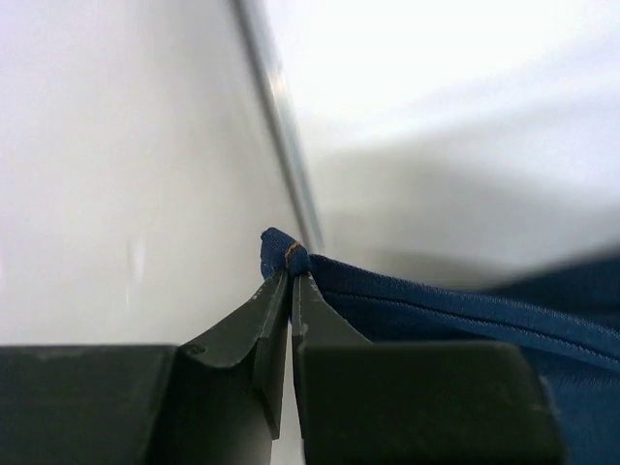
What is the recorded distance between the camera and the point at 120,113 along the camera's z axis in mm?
225

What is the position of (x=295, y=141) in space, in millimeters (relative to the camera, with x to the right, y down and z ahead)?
(-4, -63, 248)

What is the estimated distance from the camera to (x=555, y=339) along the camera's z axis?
0.201 meters

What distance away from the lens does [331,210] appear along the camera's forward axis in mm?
253

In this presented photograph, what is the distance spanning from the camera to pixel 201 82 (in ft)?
0.898

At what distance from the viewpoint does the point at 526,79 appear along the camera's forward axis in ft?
0.544

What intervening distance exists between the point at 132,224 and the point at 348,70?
0.507 feet

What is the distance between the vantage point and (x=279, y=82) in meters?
0.238

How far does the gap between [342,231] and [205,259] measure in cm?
9.8

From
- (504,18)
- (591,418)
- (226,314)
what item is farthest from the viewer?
(226,314)

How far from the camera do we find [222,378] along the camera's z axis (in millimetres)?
43

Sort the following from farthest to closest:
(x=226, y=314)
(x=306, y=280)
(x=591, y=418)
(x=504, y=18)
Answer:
1. (x=226, y=314)
2. (x=591, y=418)
3. (x=504, y=18)
4. (x=306, y=280)

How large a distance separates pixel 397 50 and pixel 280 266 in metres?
0.130

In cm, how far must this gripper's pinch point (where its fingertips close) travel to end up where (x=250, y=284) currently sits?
15.5

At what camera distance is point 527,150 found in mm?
176

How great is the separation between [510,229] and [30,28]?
0.267m

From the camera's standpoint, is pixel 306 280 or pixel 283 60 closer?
pixel 306 280

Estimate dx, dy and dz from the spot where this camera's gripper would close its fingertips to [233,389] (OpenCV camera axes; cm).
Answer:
(-0.4, 0.2, -10.3)

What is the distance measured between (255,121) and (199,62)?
58 mm

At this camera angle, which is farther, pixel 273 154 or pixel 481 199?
pixel 273 154

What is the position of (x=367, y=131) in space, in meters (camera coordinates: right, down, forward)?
(0.037, -0.061, 0.218)

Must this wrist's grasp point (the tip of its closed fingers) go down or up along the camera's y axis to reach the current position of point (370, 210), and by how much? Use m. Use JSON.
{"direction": "up", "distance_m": 0.034}

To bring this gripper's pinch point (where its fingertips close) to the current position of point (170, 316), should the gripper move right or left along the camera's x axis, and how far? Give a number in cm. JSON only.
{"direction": "left", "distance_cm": 8.0}

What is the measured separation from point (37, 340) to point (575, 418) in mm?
293

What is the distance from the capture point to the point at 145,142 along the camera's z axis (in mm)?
237

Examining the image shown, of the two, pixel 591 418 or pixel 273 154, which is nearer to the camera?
pixel 591 418

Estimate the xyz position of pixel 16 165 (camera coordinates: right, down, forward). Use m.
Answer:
(-0.139, -0.035, 0.182)
